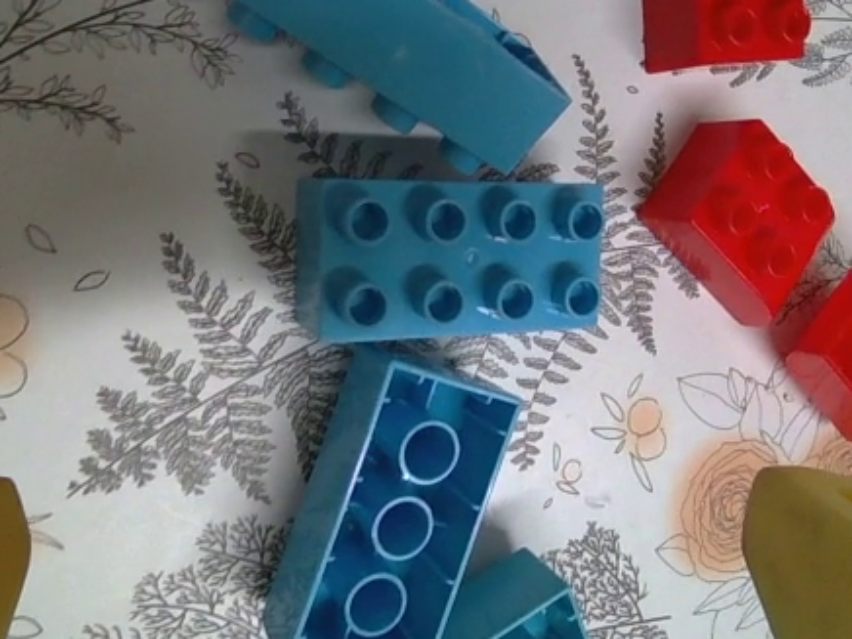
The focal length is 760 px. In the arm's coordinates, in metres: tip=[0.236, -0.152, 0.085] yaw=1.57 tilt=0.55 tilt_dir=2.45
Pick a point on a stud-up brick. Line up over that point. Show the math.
Stud-up brick: pixel (450, 260)
Where the gripper would land: (258, 378)
Gap right in the image ~ 0.035 m
Gap up in the image ~ 0.025 m
Image right, in the arm's axes = (cos(yaw), sin(yaw)) = (cos(1.57), sin(1.57)) = (0.001, 1.000)
Image up, in the arm's axes = (-sin(yaw), cos(yaw)) = (-1.000, 0.001)
Move = gap right * image right + gap up * image up = 0.035 * (0.001, 1.000) + 0.025 * (-1.000, 0.001) = (-0.025, 0.035) m
Goal = tip + move = (0.236, -0.152) + (-0.025, 0.035) = (0.211, -0.117) m
Length of the move = sqrt((-0.025)**2 + 0.035**2) = 0.043 m
Already lined up (within 0.02 m)? 0.043 >= 0.02, so no
